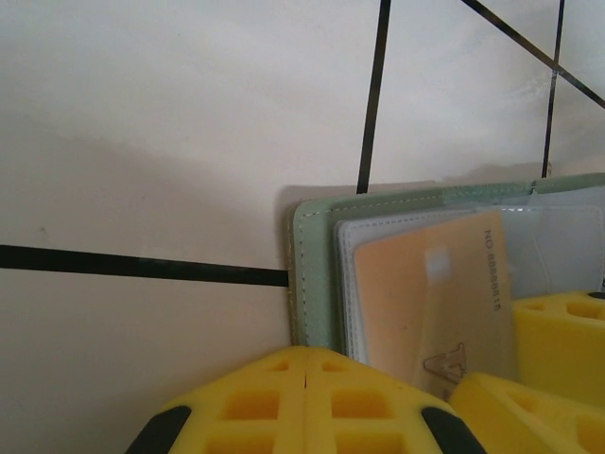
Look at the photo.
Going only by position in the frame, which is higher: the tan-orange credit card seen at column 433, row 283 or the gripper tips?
The tan-orange credit card seen at column 433, row 283 is higher in the frame.
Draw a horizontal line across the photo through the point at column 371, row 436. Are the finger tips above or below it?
The finger tips appear above the point at column 371, row 436 in the photo.
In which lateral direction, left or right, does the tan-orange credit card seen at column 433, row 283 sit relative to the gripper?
Should be right.
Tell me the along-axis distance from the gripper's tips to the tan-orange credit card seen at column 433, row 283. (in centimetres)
Approx. 1.4 centimetres.
